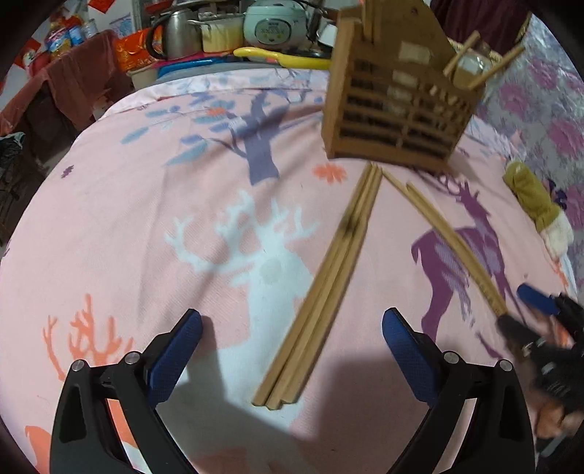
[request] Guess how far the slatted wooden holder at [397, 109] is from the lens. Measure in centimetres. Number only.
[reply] 15.6
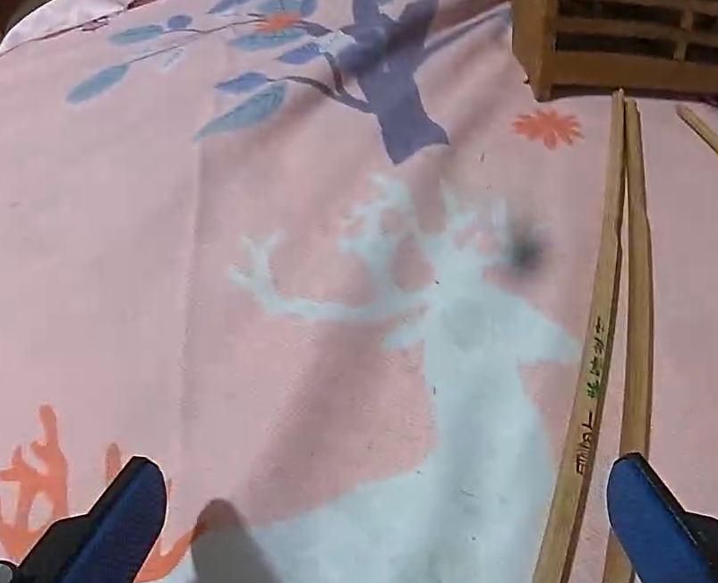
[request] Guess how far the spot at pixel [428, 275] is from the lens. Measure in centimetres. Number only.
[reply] 16.8
